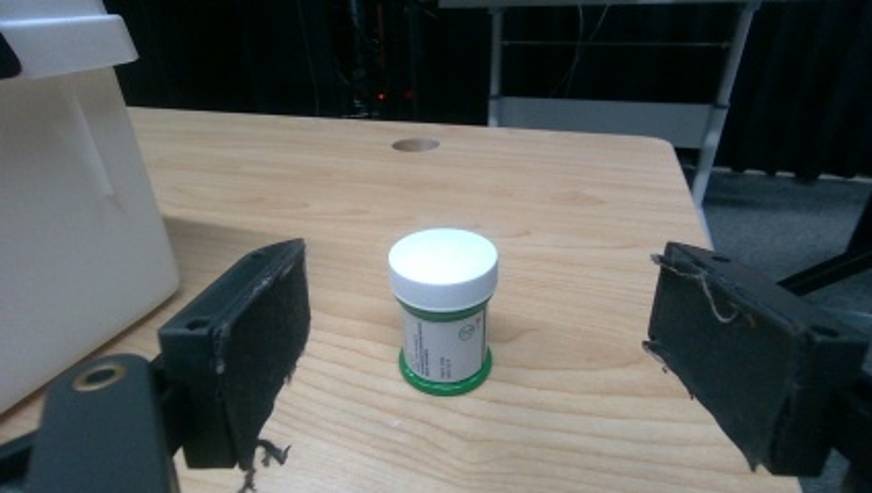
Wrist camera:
the white lid near <441, 259> real width: 37 mm
